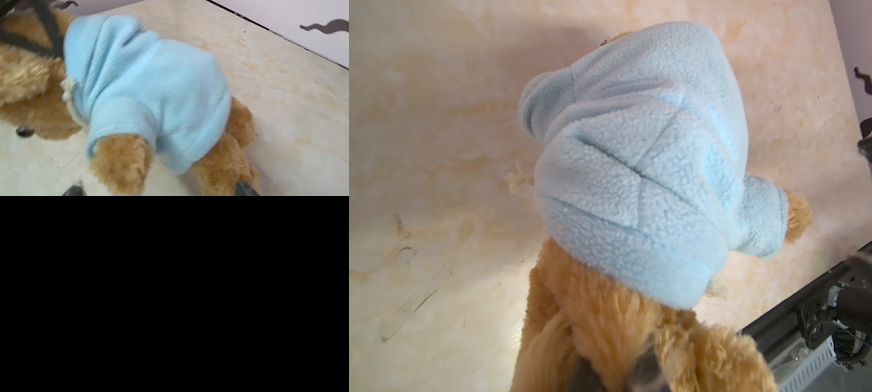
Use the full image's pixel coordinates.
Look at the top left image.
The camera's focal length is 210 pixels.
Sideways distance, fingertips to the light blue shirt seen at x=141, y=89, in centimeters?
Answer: left 1.0 cm
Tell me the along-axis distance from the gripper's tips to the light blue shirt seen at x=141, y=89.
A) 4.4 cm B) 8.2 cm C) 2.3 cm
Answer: B)
